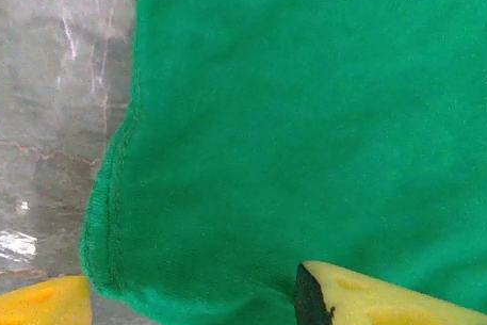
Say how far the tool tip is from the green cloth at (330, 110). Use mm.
57
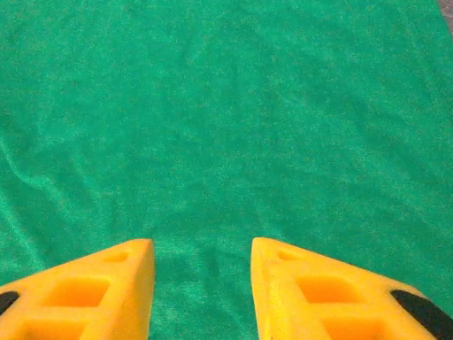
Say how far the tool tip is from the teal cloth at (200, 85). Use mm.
154
